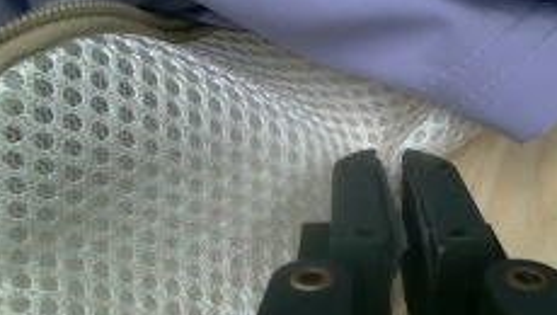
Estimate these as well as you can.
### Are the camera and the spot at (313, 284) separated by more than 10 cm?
no

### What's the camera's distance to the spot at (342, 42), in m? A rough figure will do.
0.10 m

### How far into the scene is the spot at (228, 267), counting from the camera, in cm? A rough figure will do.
9 cm

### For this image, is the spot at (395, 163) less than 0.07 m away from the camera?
no

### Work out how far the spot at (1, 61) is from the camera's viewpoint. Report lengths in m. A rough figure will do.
0.08 m

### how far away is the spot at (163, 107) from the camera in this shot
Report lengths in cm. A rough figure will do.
9 cm

